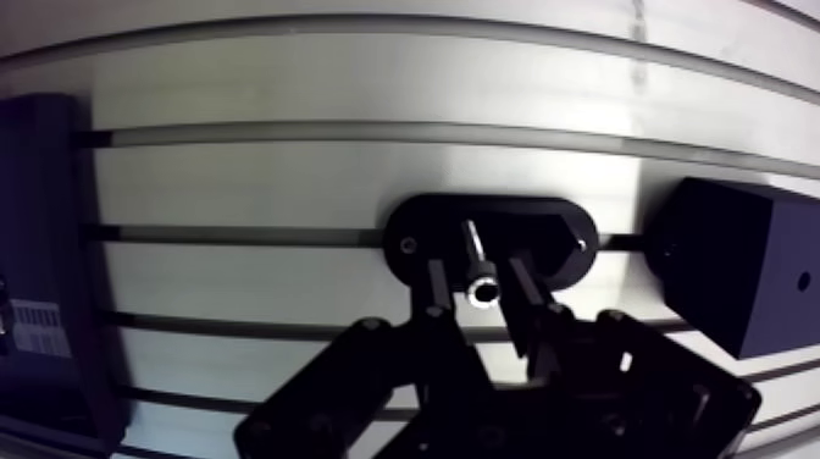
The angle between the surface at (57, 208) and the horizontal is 82 degrees.
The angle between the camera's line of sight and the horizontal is 76 degrees.
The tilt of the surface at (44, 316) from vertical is 89 degrees.
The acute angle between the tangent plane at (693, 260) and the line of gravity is 8 degrees.
